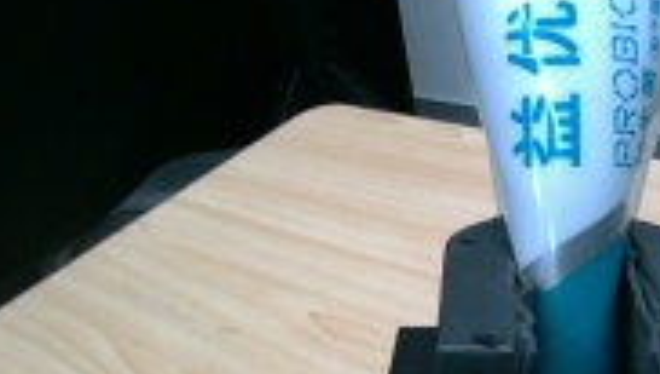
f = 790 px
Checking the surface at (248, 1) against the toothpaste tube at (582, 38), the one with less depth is the toothpaste tube at (582, 38).
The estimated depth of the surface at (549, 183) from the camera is 8.7 cm.
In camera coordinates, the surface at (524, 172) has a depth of 8.8 cm.
